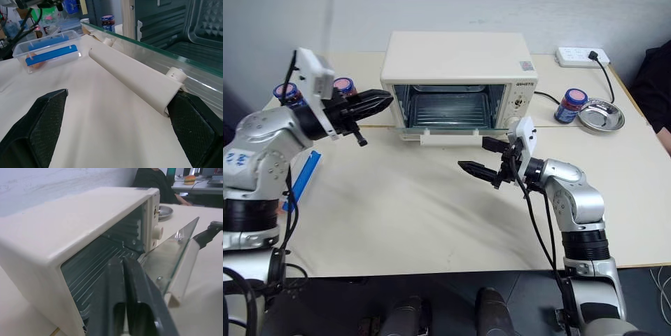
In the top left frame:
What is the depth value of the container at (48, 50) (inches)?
15.6

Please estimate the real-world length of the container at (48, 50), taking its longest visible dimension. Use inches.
7.1

